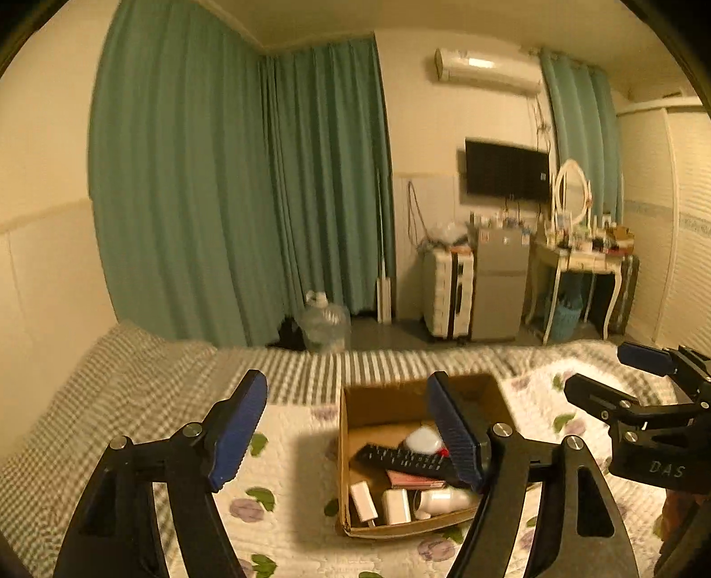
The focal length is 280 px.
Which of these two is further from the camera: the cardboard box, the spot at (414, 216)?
The spot at (414, 216).

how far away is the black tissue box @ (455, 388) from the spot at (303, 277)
Black tissue box not visible.

